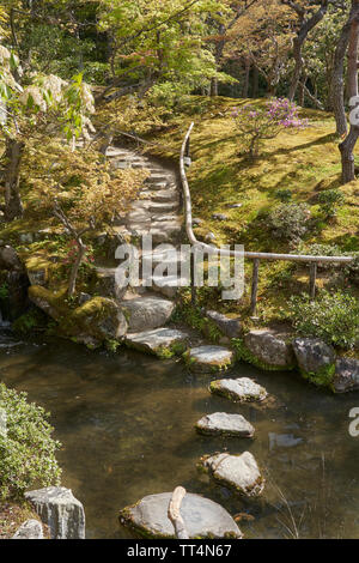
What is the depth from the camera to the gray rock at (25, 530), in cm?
426.2
